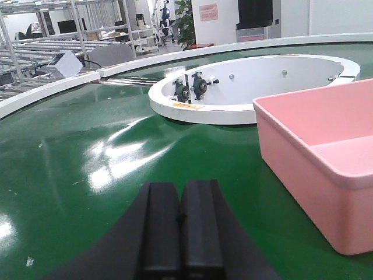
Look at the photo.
depth excess of the spot at (106,138) over the green conveyor belt at pixel (87,175): 14.7 cm
line length the pink bin at pixel (308,169) to the spot at (359,41): 126.1 cm
the pink bin at pixel (308,169) z distance from camera: 30.4 cm
more distant of the spot at (359,41) / the spot at (61,191): the spot at (359,41)
Euclidean distance the green conveyor belt at pixel (87,175) to the spot at (132,143): 12.5 cm
the spot at (229,195) z-depth: 40.0 cm
depth to the spot at (257,71): 109.8 cm
range to the spot at (132,143): 60.5 cm
